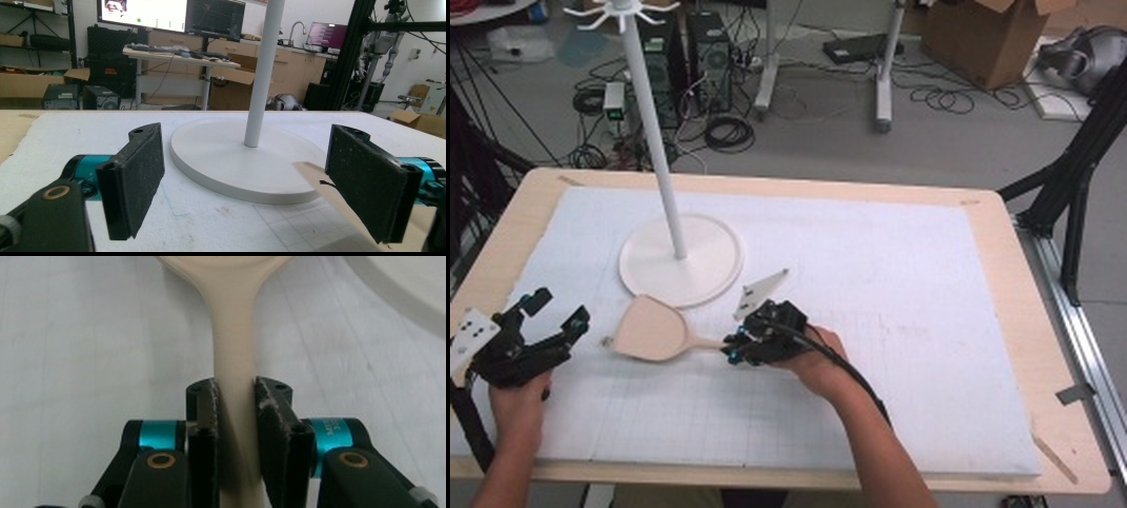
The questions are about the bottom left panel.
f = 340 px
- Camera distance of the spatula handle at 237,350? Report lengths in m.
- 0.110 m.
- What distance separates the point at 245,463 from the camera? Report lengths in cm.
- About 9.1 cm from the camera.
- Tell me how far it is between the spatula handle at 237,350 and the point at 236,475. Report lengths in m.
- 0.041 m
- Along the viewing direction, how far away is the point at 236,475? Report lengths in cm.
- 8.9 cm or so.
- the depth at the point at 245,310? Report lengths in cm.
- 12.2 cm or so.
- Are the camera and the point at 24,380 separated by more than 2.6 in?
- yep
